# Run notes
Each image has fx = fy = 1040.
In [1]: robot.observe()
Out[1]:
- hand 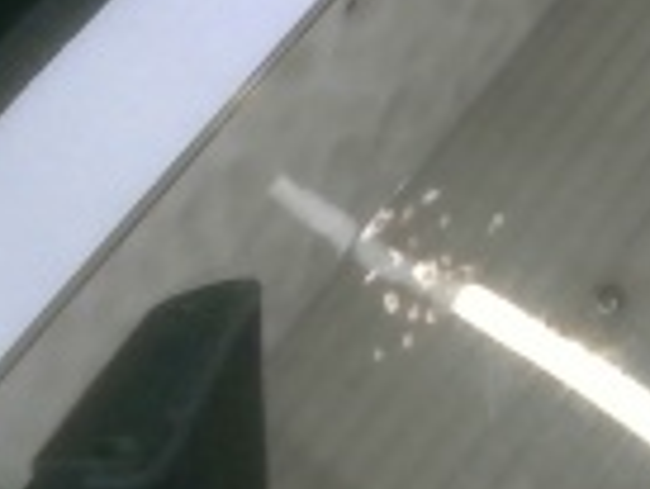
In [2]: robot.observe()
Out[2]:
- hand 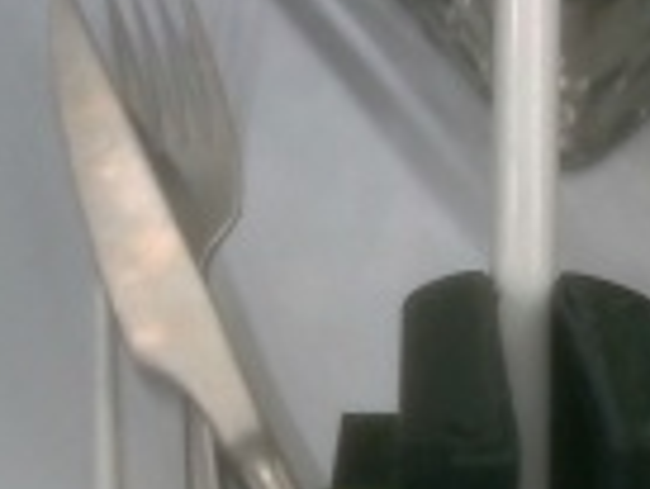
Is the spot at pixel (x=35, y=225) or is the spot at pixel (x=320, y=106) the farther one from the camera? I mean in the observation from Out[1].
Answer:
It's the spot at pixel (x=35, y=225).
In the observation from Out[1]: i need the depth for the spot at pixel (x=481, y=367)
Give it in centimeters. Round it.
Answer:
That's 27 cm.
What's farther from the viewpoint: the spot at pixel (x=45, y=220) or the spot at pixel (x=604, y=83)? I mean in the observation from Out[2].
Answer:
It's the spot at pixel (x=45, y=220).
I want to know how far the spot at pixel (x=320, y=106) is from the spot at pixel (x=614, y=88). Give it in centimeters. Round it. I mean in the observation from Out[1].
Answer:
Looks like 9 cm.
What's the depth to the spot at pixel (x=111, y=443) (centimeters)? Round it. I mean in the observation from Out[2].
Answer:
23 cm, roughly.
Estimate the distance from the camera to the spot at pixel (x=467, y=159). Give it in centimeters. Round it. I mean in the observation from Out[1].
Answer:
30 cm or so.
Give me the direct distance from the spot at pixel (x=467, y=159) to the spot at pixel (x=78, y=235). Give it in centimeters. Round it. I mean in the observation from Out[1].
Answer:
Roughly 13 cm in a straight line.
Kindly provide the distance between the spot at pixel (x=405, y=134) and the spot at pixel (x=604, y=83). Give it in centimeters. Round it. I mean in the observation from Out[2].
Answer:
It comes to 6 cm.
